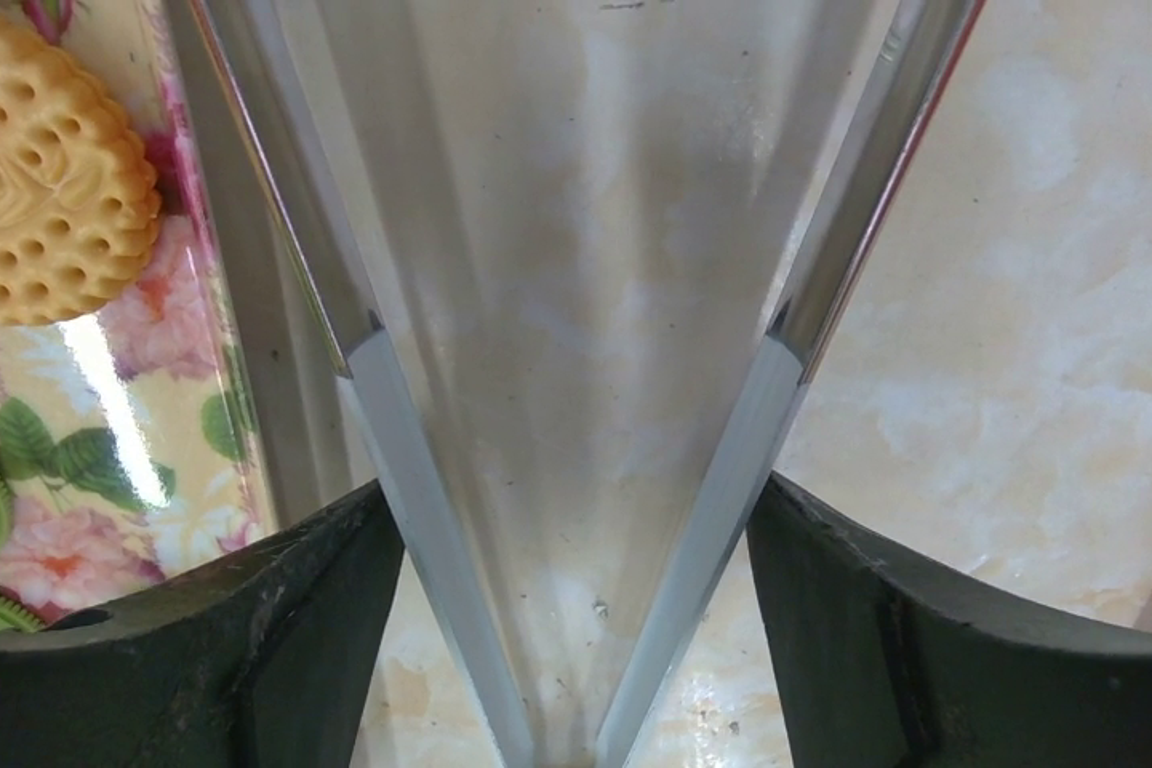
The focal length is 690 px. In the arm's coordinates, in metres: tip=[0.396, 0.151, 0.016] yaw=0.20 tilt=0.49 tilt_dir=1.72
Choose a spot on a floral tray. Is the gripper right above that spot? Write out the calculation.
Floral tray: pixel (98, 400)
Going straight down, the gripper lands at: (572, 477)
Error right in the picture: about -0.094 m
Error up in the picture: about 0.021 m
Picture right, in the arm's axes = (cos(yaw), sin(yaw)) = (cos(0.20), sin(0.20)) = (0.980, 0.199)
Picture up, in the arm's axes = (-sin(yaw), cos(yaw)) = (-0.199, 0.980)
Move = error right * picture right + error up * picture up = -0.094 * (0.980, 0.199) + 0.021 * (-0.199, 0.980) = (-0.096, 0.002) m
New position = tip + move = (0.396, 0.151) + (-0.096, 0.002) = (0.300, 0.153) m
Distance to move = sqrt((-0.096)^2 + 0.002^2) = 0.096 m
Lined up (within 0.02 m)? 0.096 >= 0.02, so no
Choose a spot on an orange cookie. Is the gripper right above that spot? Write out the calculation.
Orange cookie: pixel (37, 200)
Going straight down, the gripper lands at: (572, 477)
Error right in the picture: about -0.085 m
Error up in the picture: about 0.061 m
Picture right, in the arm's axes = (cos(yaw), sin(yaw)) = (cos(0.20), sin(0.20)) = (0.980, 0.199)
Picture up, in the arm's axes = (-sin(yaw), cos(yaw)) = (-0.199, 0.980)
Move = error right * picture right + error up * picture up = -0.085 * (0.980, 0.199) + 0.061 * (-0.199, 0.980) = (-0.095, 0.043) m
New position = tip + move = (0.396, 0.151) + (-0.095, 0.043) = (0.301, 0.194) m
Distance to move = sqrt((-0.095)^2 + 0.043^2) = 0.104 m
Lined up (within 0.02 m)? 0.104 >= 0.02, so no
